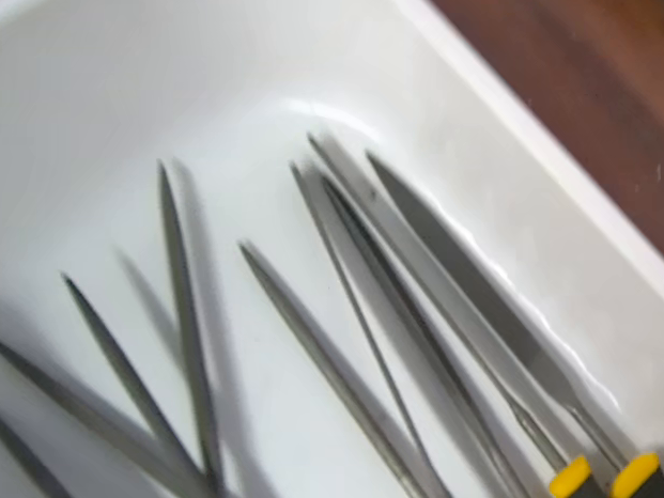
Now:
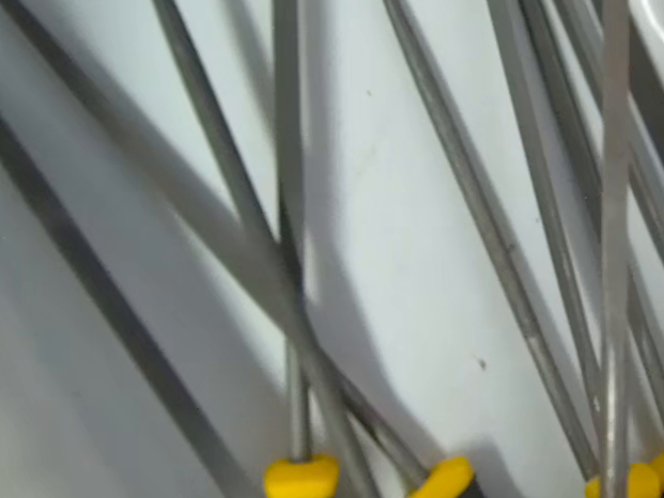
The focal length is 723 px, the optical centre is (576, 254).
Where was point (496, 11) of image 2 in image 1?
[337, 252]
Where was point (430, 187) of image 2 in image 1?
[313, 390]
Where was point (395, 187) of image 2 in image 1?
[286, 398]
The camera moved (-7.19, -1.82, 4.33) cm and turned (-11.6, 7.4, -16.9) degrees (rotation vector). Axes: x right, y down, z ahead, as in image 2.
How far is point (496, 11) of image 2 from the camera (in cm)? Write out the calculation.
In image 1: (337, 252)
Lens distortion: small, but non-square pixels can throw off triangulation
Depth by eye ≈ 15.7 cm
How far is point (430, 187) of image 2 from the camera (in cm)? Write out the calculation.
In image 1: (313, 390)
Lens distortion: small, but non-square pixels can throw off triangulation
Depth by eye ≈ 15.3 cm
